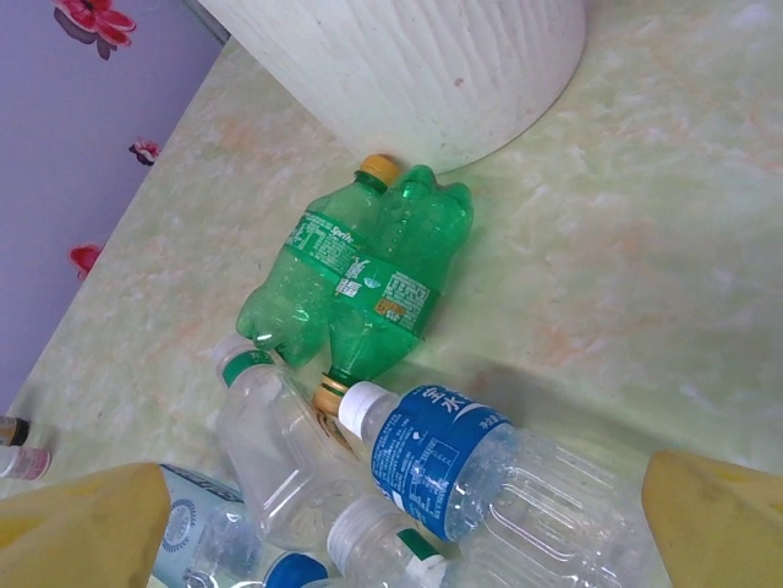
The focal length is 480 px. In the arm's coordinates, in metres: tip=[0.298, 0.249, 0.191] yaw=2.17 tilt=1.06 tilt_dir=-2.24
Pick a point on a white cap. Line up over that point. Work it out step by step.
White cap: pixel (356, 407)
Going straight down, the gripper lands at: (582, 537)
Error right in the image: about -0.097 m
Error up in the image: about 0.067 m
Image right, in the arm's axes = (cos(yaw), sin(yaw)) = (cos(2.17), sin(2.17)) = (-0.564, 0.826)
Image up, in the arm's axes = (-sin(yaw), cos(yaw)) = (-0.826, -0.564)
Move = error right * image right + error up * image up = -0.097 * (-0.564, 0.826) + 0.067 * (-0.826, -0.564) = (-0.001, -0.118) m
Target = tip + move = (0.298, 0.249) + (-0.001, -0.118) = (0.297, 0.131) m
Length of the move = sqrt((-0.001)^2 + (-0.118)^2) = 0.118 m
Already lined up (within 0.02 m)? 0.118 >= 0.02, so no
